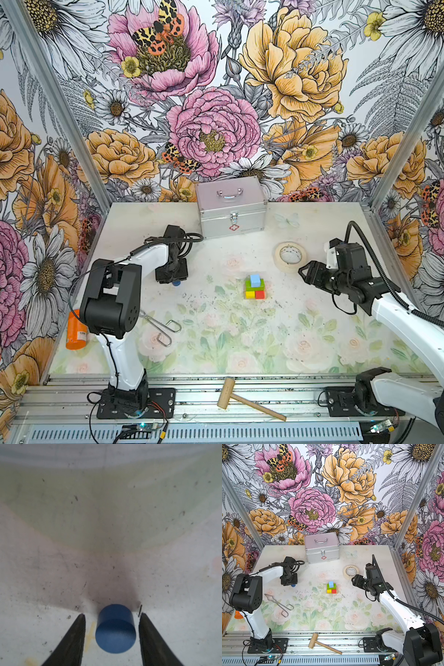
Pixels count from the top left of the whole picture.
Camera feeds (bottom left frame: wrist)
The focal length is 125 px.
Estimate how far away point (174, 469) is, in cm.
7.9
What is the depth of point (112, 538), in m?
0.09
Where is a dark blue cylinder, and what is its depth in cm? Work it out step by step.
Location: (115, 633)
Opposite edges: (95, 632), (134, 625)
Size in the image = √((134 − 95)² + (632 − 625)²) = 40 px
Physical size ≈ 2.9 cm
Depth = focal length × physical size ÷ size in the image = 125 × 2.9 ÷ 40 = 9.1 cm
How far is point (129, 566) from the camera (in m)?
0.10
